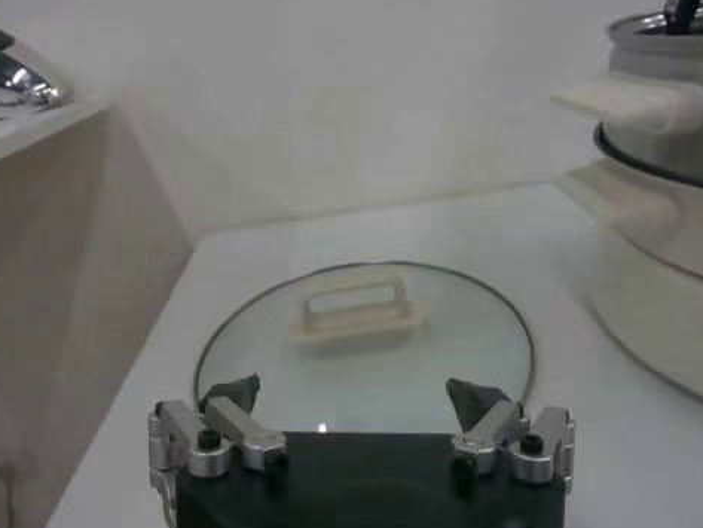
The estimated depth of the spot at 124,192 from the camera is 657 mm.
The spot at 274,45 appears at a camera distance of 582 mm.
The spot at 238,510 lies at roughly 126 mm from the camera.
The depth offset of the spot at 610,424 relative to the spot at 639,89 is 52 mm.
Of the spot at 425,290 and the spot at 592,171, the camera is closer to the spot at 592,171.
The spot at 639,89 and the spot at 610,424 are 205 mm apart.
